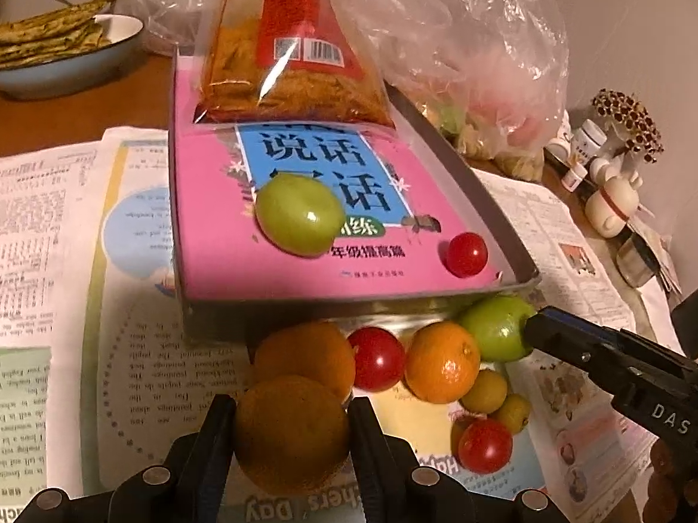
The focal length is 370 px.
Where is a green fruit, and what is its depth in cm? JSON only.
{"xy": [301, 215], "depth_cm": 17.4}
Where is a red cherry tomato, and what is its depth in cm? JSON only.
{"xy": [380, 356], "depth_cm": 16.0}
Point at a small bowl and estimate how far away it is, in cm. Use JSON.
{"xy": [85, 70], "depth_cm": 24.0}
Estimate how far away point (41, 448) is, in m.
0.120
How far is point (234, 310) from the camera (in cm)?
14.1
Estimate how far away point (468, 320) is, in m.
0.189
